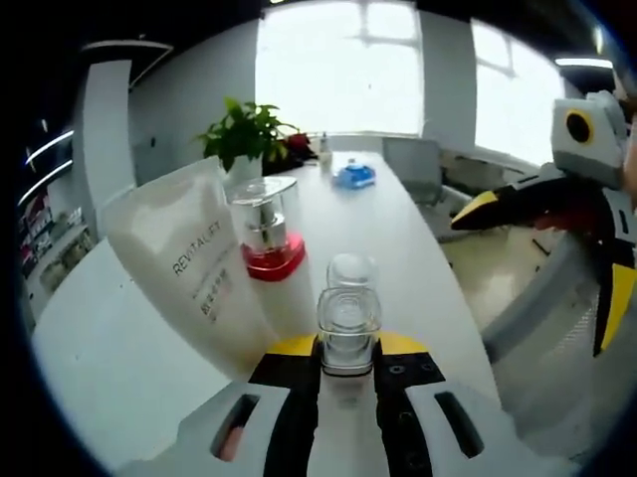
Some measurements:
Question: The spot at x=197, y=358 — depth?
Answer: 0.17 m

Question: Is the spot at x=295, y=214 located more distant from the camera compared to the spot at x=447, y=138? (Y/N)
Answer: N

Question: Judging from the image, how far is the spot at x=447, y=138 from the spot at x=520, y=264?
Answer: 1.41 m

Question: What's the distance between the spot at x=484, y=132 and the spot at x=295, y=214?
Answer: 2.34 m

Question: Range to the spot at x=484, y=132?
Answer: 1.64 m

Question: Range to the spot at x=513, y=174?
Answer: 1.57 m

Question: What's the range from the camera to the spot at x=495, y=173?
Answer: 1.62 m

